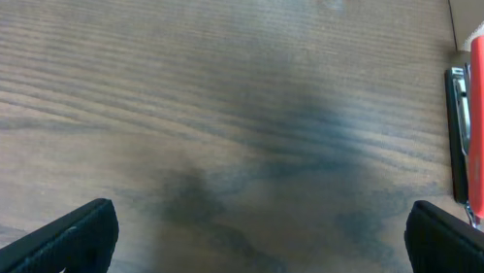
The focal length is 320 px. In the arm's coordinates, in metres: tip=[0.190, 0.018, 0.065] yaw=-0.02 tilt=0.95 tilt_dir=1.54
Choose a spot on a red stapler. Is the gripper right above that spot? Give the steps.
Red stapler: pixel (482, 85)
Spot straight below the gripper: (253, 240)
Error right in the picture ≈ 0.120 m
Error up in the picture ≈ 0.074 m
Picture right, in the arm's axes = (cos(yaw), sin(yaw)) = (cos(-0.02), sin(-0.02)) = (1.000, -0.020)
Picture up, in the arm's axes = (-sin(yaw), cos(yaw)) = (0.020, 1.000)
Move = error right × picture right + error up × picture up = 0.120 × (1.000, -0.020) + 0.074 × (0.020, 1.000) = (0.121, 0.072) m
New position = tip + move = (0.190, 0.018) + (0.121, 0.072) = (0.311, 0.090) m
Distance to move = √(0.121² + 0.072²) = 0.141 m
Lined up (within 0.02 m)? 0.141 ≥ 0.02, so no
